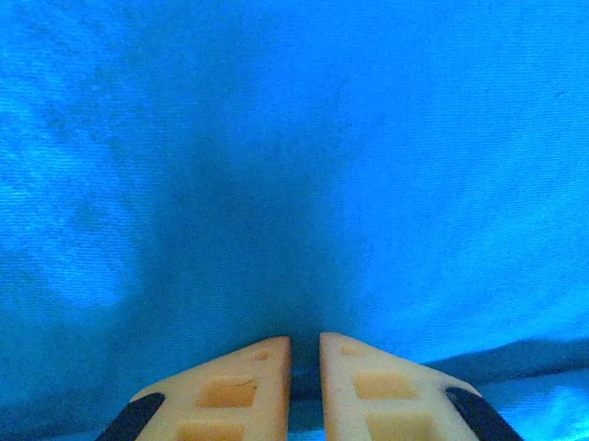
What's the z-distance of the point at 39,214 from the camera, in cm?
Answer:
It's about 7.3 cm away.
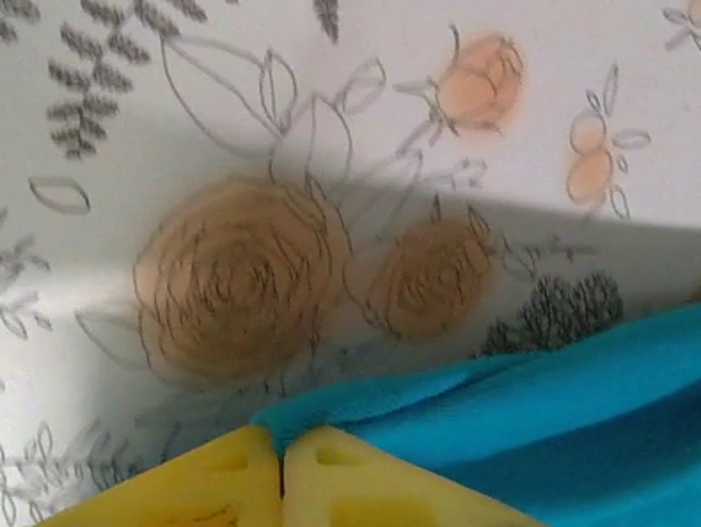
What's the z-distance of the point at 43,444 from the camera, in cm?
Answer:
It's about 11.5 cm away.
